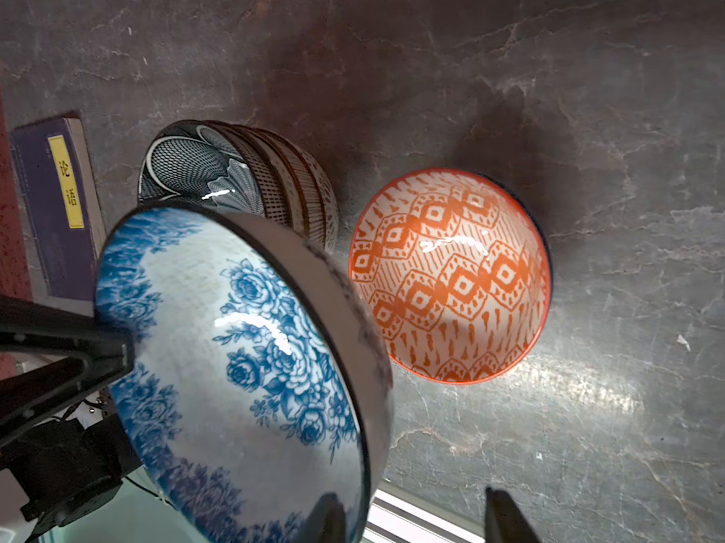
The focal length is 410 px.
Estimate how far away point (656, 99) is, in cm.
23.1
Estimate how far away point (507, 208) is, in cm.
21.2
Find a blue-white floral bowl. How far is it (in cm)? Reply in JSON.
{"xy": [252, 396], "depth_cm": 17.6}
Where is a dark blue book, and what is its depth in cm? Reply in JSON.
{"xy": [49, 149], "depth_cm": 44.2}
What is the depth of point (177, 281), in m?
0.157
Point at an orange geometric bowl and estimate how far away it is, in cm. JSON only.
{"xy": [449, 257], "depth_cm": 27.5}
